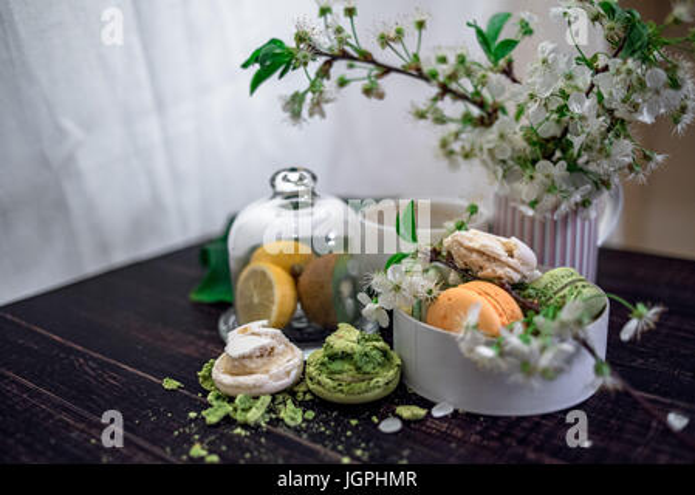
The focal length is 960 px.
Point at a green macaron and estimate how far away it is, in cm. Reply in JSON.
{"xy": [353, 367], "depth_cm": 51.5}
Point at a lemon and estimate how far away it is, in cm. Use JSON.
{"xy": [265, 294], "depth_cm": 57.6}
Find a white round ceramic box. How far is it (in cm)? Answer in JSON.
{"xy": [488, 385], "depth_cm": 48.8}
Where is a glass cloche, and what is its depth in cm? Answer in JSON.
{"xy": [293, 260], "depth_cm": 59.2}
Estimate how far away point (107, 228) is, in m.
0.78
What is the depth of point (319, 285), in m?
0.58
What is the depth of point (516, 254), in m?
0.52
